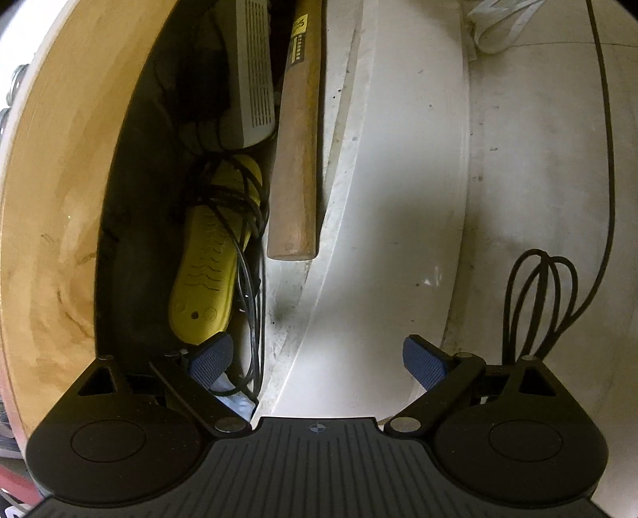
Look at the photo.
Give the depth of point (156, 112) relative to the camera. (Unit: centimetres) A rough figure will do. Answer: 25 centimetres.
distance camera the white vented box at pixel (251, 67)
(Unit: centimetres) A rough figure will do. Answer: 19 centimetres.
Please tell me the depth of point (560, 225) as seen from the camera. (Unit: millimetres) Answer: 200 millimetres.
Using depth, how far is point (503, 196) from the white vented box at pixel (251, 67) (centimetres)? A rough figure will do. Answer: 26 centimetres.
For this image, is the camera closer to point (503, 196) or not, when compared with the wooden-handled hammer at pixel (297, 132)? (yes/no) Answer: No.
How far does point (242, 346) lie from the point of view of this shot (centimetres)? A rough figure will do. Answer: 22 centimetres.
